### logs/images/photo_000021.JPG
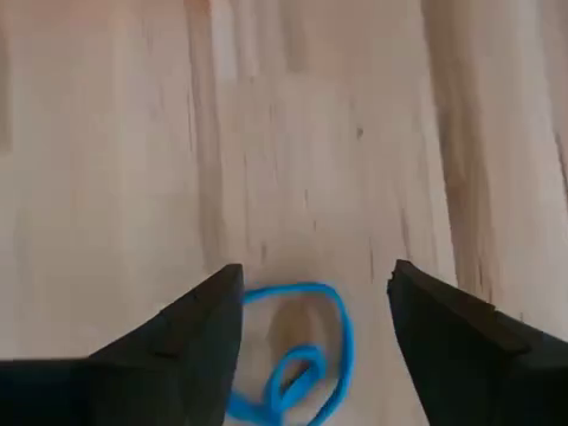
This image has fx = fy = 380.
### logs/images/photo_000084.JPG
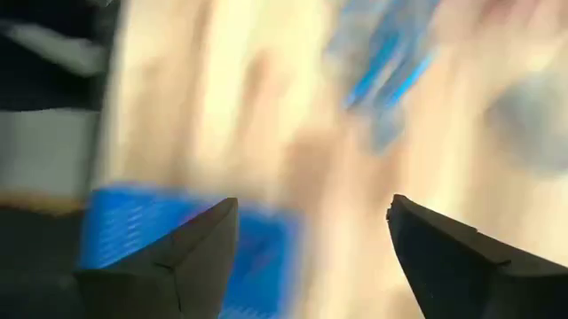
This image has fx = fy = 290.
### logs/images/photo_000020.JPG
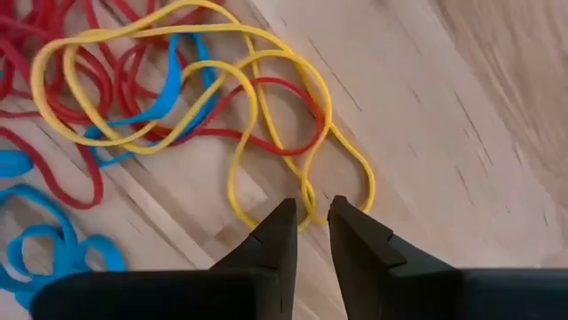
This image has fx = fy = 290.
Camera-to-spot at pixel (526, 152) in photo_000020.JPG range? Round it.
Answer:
Approx. 10 centimeters
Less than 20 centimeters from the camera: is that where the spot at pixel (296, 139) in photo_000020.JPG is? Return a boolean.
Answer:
True
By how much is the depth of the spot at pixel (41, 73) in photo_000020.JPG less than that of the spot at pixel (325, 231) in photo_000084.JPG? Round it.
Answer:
13 centimeters
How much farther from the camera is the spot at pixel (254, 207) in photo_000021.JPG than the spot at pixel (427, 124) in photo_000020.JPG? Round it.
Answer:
5 centimeters
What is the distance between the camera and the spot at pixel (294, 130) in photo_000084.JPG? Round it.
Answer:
Approx. 24 centimeters
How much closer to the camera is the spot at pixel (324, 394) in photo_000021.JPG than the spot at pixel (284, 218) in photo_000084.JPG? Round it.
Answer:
9 centimeters
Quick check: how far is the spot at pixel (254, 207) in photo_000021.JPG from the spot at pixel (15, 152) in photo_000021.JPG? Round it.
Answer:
Approx. 11 centimeters
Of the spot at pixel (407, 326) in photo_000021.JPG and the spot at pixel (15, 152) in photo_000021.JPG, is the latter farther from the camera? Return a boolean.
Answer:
True
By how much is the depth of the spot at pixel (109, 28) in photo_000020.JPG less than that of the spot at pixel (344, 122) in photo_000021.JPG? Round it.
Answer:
5 centimeters
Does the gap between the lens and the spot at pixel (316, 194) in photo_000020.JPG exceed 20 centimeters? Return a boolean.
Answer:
False
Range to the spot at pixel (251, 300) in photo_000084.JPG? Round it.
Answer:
Approx. 25 centimeters
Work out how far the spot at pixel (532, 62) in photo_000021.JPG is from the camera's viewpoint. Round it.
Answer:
Approx. 15 centimeters
